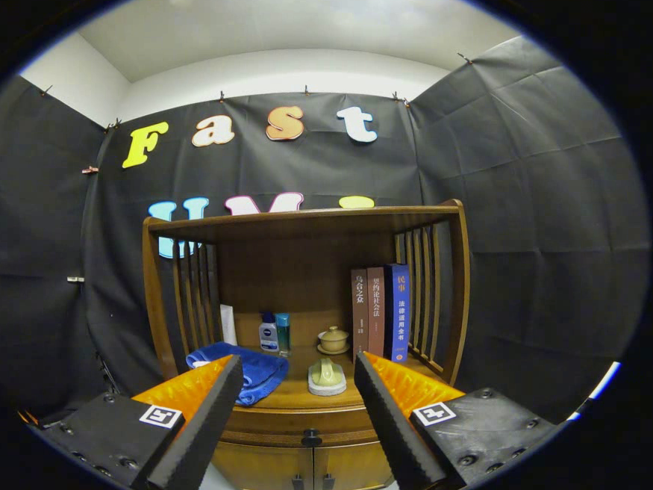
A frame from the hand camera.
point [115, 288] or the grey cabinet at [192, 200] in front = no grey cabinet visible
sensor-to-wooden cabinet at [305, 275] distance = 68.0 cm
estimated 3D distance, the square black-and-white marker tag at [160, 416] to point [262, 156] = 112.1 cm
